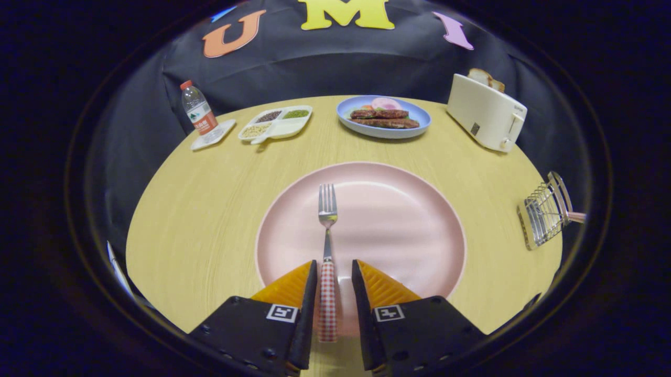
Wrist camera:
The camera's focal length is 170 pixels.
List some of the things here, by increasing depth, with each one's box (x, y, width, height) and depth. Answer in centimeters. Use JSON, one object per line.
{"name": "pink plate", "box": [255, 162, 211, 174], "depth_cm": 17.4}
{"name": "cooked meat", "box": [350, 118, 69, 11], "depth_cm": 25.7}
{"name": "cooked meat", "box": [351, 109, 57, 10], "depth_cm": 28.1}
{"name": "white divided tray", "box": [238, 105, 74, 36], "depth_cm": 30.6}
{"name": "blue plate", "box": [337, 95, 94, 44], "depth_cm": 33.6}

